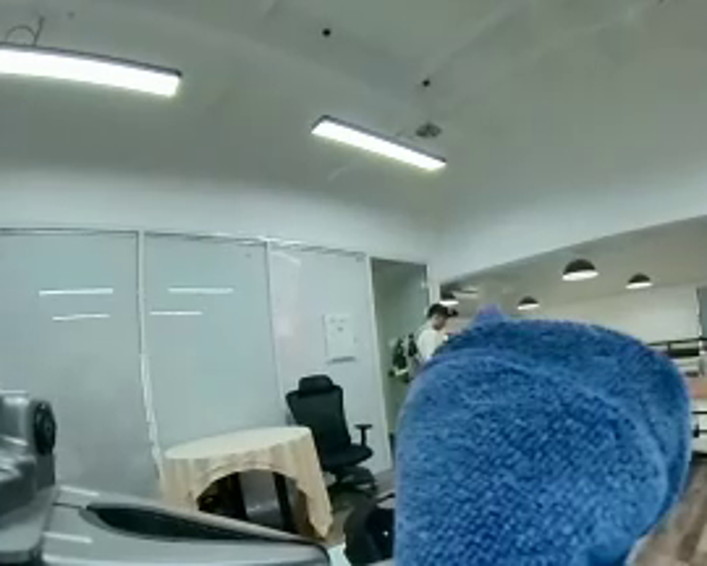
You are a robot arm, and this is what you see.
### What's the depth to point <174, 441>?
285 cm.

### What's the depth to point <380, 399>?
387 cm.

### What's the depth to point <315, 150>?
407 cm.

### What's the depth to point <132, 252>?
306 cm.

